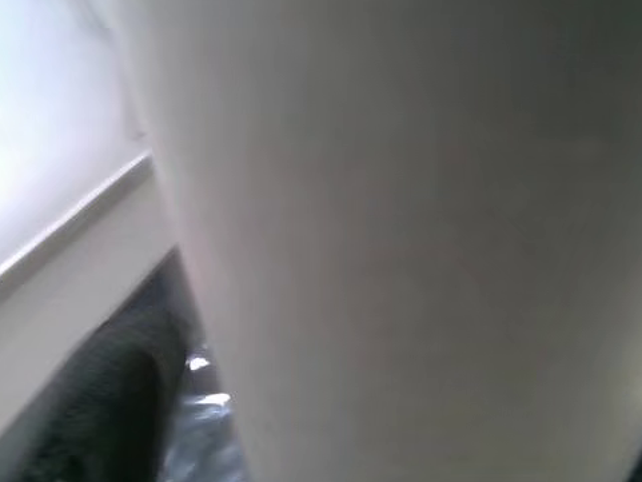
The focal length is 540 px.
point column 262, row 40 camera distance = 0.044m.
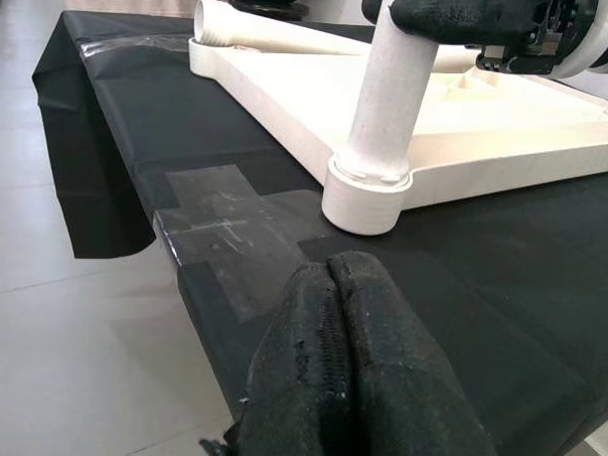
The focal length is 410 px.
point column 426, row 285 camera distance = 0.237m.
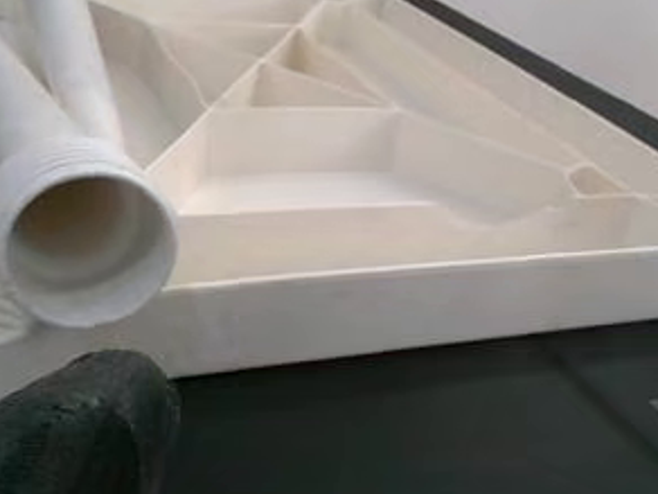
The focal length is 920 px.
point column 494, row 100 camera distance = 0.499m.
